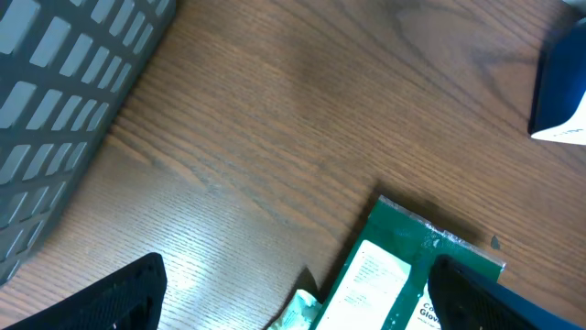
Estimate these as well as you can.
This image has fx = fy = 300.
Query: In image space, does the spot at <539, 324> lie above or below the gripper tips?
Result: below
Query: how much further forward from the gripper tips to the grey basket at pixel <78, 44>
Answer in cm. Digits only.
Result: 10.9
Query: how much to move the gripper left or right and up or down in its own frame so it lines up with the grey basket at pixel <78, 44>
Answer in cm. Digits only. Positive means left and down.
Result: 12.2, -6.0
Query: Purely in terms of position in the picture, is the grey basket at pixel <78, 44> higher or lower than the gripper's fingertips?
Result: higher
